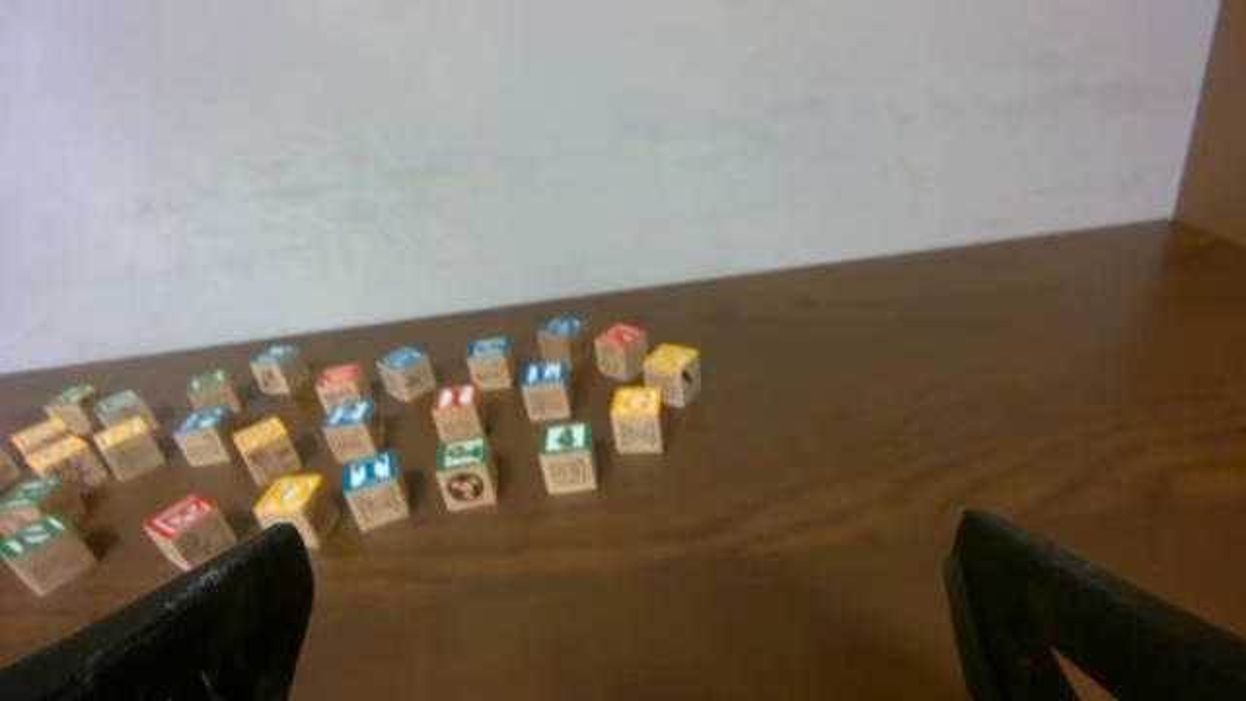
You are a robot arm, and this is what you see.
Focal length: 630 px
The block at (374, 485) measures 3.3 centimetres across.
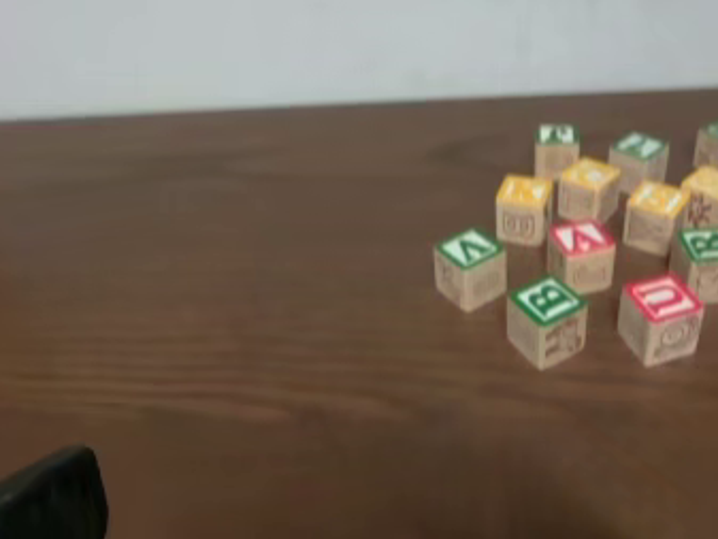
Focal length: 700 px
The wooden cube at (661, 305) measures 4.2 centimetres across.
